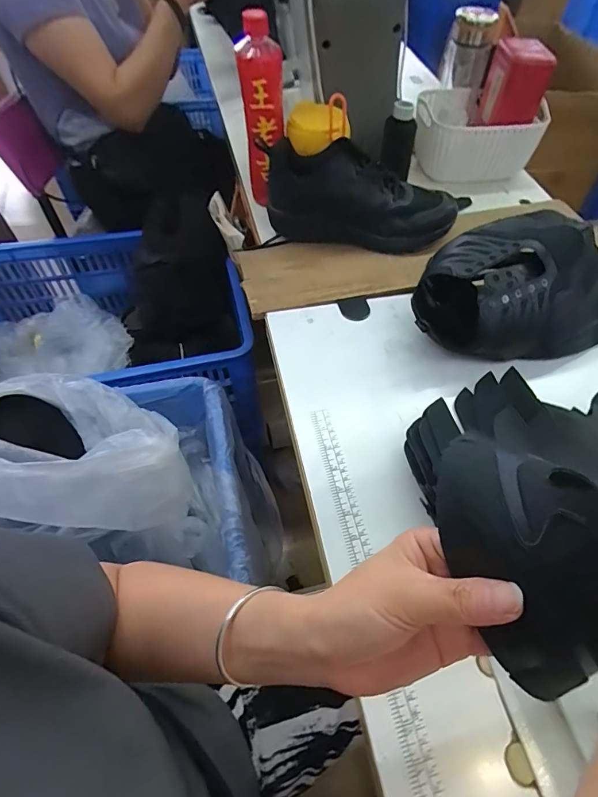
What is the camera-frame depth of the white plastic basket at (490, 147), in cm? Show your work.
Edge pixels: (416, 120), (550, 120)
True span across the view ≈ 24.5 cm
Apparent span = 550 − 416 = 134 px
Focal length ≈ 420 px
Distance from the camera = focal length × true span ÷ apparent span = 420 × 24.5 ÷ 134 = 76.8 cm
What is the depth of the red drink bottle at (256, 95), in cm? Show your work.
Edge pixels: (256, 8), (264, 206)
True span across the view ≈ 29.3 cm
Apparent span = √((264 − 256)² + (206 − 8)²) = 198 px
Distance from the camera = focal length × true span ÷ apparent span = 420 × 29.3 ÷ 198 = 62.2 cm
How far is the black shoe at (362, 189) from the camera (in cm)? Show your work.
Edge pixels: (268, 183), (459, 208)
True span across the view ≈ 28.3 cm
Apparent span = √((459 − 268)² + (208 − 183)²) = 193 px
Distance from the camera = focal length × true span ÷ apparent span = 420 × 28.3 ÷ 193 = 61.6 cm
